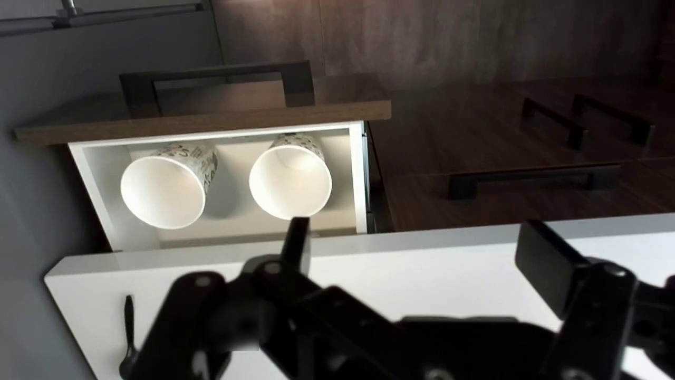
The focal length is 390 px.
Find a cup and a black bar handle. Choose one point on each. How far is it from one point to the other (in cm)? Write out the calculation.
Cup: at (289, 178), depth ≈ 45.6 cm
Black bar handle: at (603, 173), depth ≈ 51.2 cm
Gap in the image plane ≈ 40.8 cm
Depth gap = 51.2 − 45.6 = 5.6 cm
Straight-line distance = √(gap in the image plane² + depth gap²) = √(40.8² + 5.6²) = 41.2 cm
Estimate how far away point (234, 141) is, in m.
0.516
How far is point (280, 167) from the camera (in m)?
0.456
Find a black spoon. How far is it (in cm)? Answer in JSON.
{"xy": [127, 321], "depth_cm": 44.7}
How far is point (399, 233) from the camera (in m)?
0.449
